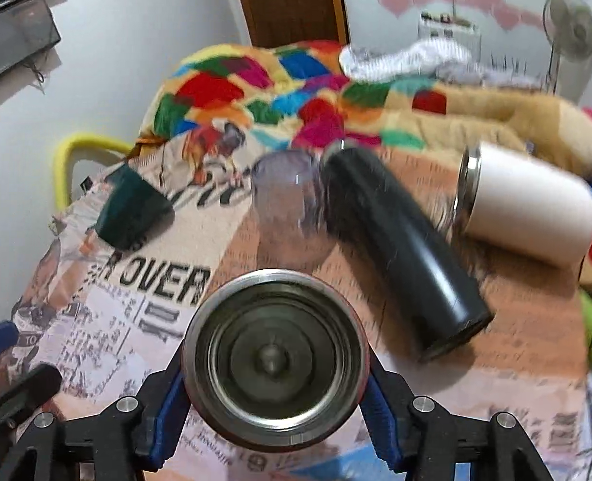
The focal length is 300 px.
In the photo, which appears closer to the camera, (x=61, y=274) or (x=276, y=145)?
(x=61, y=274)

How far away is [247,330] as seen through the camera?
89 millimetres

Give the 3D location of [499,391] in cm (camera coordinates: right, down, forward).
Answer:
(15.4, 10.4, 16.1)

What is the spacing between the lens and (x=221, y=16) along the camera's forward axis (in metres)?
1.983

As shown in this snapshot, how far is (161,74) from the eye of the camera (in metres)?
1.523

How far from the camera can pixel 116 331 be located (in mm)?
249

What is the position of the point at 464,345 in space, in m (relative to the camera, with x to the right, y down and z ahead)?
(0.130, 0.075, 0.191)

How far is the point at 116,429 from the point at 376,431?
0.244ft

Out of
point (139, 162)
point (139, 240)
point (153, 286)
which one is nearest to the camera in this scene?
point (153, 286)

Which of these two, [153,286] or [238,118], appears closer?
[153,286]

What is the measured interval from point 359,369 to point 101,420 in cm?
7.6

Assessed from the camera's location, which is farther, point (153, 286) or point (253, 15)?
point (253, 15)

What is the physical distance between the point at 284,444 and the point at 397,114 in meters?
0.644

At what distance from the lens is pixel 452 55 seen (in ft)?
2.205

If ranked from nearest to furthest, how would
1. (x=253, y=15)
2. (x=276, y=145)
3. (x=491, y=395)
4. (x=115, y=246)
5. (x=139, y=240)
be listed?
(x=491, y=395)
(x=115, y=246)
(x=139, y=240)
(x=276, y=145)
(x=253, y=15)

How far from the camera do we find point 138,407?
63 millimetres

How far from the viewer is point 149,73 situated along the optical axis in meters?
1.417

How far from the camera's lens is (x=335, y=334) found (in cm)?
8.9

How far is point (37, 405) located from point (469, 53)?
1217 millimetres

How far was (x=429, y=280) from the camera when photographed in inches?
6.71

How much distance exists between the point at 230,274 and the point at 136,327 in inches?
4.23

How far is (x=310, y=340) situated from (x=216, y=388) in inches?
1.30

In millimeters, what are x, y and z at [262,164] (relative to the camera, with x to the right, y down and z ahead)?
(-26, -61, 233)
